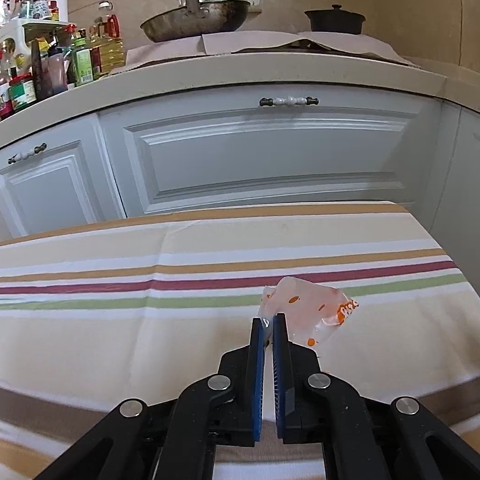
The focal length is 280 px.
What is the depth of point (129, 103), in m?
0.45
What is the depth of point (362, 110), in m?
0.55
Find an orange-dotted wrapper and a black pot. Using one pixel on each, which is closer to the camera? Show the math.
Orange-dotted wrapper: at (316, 309), depth ≈ 15.3 cm
Black pot: at (323, 20), depth ≈ 60.1 cm
Compare the depths: 15.3 < 60.1
Closer: orange-dotted wrapper
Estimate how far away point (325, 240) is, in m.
0.28
